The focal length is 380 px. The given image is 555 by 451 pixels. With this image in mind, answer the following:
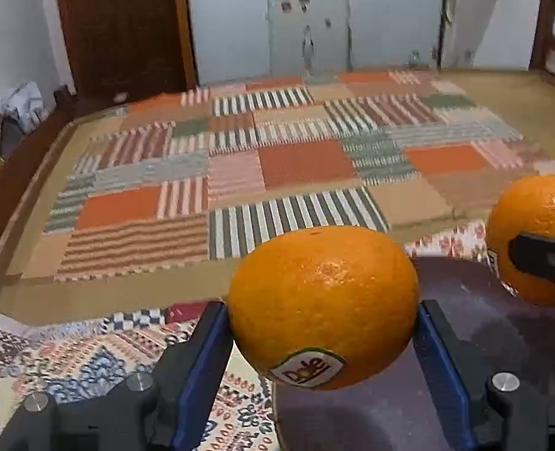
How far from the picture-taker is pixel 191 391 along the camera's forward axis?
0.080 meters

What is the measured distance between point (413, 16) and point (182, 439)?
2.264 meters

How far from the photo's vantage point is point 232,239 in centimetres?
60.2

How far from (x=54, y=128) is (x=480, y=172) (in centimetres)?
115.5

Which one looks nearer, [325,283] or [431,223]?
[325,283]

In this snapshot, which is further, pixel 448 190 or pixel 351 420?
pixel 448 190

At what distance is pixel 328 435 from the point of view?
0.566 feet

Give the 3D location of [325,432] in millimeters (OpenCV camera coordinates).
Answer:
(22, 108, 174)

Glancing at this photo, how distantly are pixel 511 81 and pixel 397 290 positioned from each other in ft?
4.795

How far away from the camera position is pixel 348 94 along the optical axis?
3.403ft

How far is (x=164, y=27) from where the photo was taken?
2174mm

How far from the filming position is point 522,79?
1.184m

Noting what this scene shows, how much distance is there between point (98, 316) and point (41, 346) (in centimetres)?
26.3

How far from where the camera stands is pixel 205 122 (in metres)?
0.961

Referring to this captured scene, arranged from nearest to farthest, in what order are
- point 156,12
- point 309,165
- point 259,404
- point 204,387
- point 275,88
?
point 204,387
point 259,404
point 309,165
point 275,88
point 156,12

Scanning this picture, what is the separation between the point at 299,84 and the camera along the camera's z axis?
3.694 feet

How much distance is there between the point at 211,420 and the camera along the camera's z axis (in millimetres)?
201

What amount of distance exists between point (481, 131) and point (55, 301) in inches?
39.13

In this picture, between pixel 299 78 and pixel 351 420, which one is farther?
pixel 299 78

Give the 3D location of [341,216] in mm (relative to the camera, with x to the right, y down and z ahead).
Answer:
(107, -15, 622)

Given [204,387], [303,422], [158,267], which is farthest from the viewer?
[158,267]

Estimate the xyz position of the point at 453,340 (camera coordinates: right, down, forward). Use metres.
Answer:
(0.046, 0.031, 0.089)

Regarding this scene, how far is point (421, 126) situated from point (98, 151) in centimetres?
83.2
